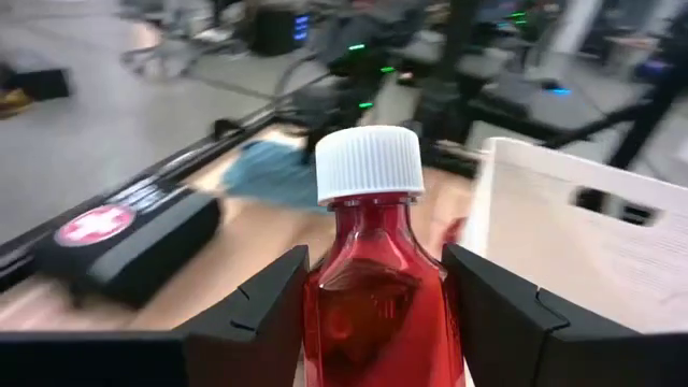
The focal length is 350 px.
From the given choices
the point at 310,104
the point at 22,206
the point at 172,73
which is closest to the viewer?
the point at 310,104

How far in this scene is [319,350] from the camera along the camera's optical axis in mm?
85

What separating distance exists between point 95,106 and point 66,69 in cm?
39.4

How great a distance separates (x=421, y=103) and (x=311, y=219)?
13.46 inches

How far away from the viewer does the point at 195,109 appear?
3.004m

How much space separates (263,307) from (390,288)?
0.031 metres

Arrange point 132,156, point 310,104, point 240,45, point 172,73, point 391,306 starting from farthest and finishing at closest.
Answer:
1. point 240,45
2. point 172,73
3. point 132,156
4. point 310,104
5. point 391,306

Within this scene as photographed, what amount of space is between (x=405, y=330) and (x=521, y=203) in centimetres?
37.7

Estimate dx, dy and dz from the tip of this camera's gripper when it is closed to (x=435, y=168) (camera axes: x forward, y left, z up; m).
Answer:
(0.689, -0.193, 0.085)

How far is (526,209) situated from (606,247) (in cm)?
9.8

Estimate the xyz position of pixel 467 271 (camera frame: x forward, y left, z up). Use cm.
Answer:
(8.7, -3.0, -1.9)

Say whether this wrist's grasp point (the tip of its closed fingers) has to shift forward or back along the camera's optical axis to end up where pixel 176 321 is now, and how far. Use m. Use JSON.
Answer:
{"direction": "forward", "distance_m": 0.272}

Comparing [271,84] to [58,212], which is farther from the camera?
[271,84]

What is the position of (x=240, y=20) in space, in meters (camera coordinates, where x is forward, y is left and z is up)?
(4.405, 1.360, 2.239)

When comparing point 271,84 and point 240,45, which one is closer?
point 271,84

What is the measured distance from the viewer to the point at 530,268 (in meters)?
0.428

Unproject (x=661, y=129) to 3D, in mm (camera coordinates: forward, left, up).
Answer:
(590, -538, 115)

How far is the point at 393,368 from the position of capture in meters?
0.080

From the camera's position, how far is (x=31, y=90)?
2.605 m

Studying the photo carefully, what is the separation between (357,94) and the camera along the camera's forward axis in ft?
1.595

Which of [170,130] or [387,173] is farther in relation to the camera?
[170,130]

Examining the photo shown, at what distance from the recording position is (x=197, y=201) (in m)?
0.458

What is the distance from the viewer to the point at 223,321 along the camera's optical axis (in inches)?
2.36

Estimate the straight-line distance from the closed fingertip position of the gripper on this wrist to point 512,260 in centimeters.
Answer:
38.0

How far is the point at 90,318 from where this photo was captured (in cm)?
36.6

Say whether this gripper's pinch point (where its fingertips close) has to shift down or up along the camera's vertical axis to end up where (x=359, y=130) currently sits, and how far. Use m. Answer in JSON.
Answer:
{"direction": "up", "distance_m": 0.036}

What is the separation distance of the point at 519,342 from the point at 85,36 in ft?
17.287
